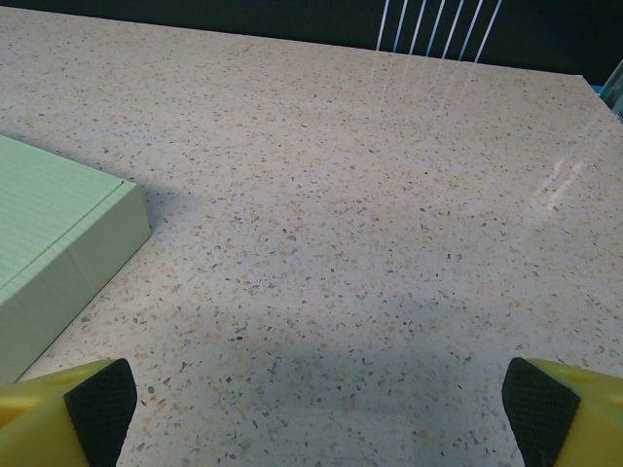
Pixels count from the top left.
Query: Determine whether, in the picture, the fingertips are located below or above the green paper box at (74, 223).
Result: In the picture, the fingertips are below the green paper box at (74, 223).
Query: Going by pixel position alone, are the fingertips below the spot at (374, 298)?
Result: Yes.
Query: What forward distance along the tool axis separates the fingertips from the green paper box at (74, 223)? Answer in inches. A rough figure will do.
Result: It's 3 in.
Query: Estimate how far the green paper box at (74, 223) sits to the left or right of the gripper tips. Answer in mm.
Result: 108 mm to the left, approximately.
